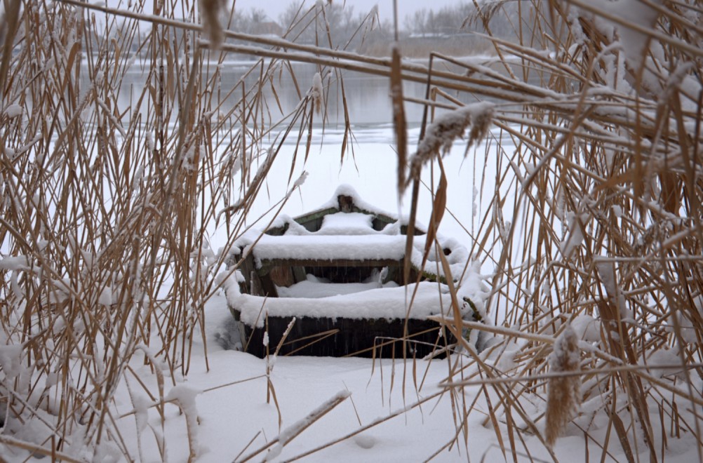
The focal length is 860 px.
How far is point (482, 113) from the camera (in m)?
1.816
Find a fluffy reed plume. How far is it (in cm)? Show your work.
Pixel: (563, 385)
Edge pixels: (552, 445), (569, 325)
Apparent size = sqrt((569 - 552)**2 + (445 - 325)**2) = 121 px
Real size ~ 26.6 cm
Depth = focal length * real size / apparent size = 860 * 26.6 / 121 = 189.1 cm
